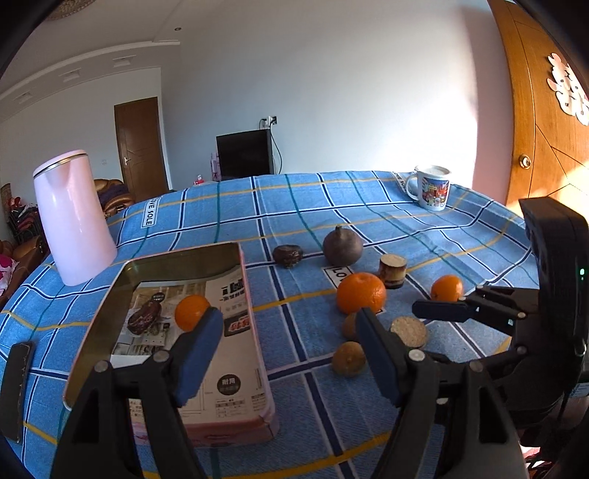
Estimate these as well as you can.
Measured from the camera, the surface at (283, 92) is one hundred forty-three centimetres away.
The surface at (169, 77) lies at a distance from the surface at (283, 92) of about two hundred ninety-two centimetres.
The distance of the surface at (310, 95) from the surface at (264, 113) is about fifty-one centimetres.
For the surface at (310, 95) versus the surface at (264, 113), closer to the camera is the surface at (310, 95).
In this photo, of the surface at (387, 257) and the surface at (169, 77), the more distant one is the surface at (169, 77).
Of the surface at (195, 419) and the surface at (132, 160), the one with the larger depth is the surface at (132, 160).
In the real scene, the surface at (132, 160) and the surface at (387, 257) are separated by four hundred forty-seven centimetres, point to point.
